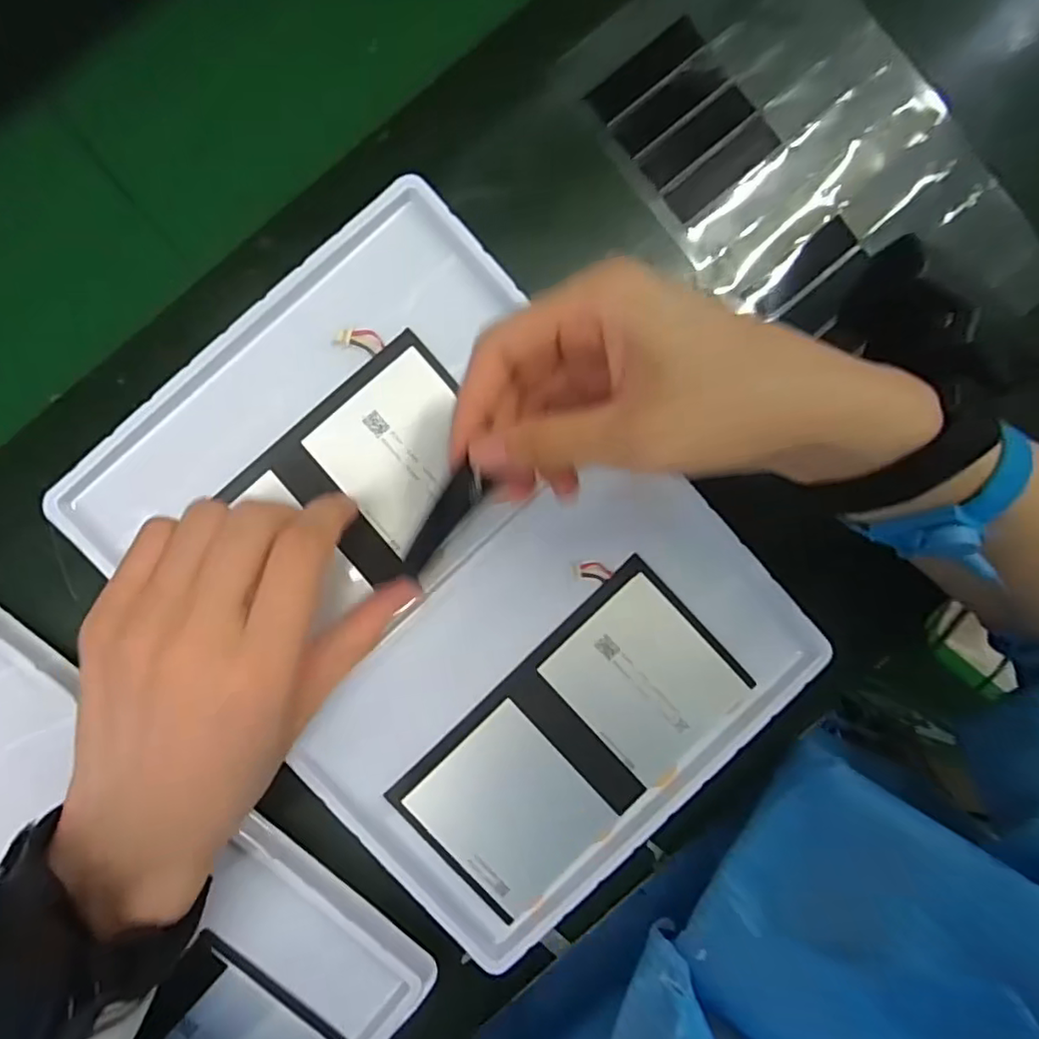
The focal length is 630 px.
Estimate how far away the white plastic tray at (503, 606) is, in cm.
32.1
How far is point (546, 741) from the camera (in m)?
0.311
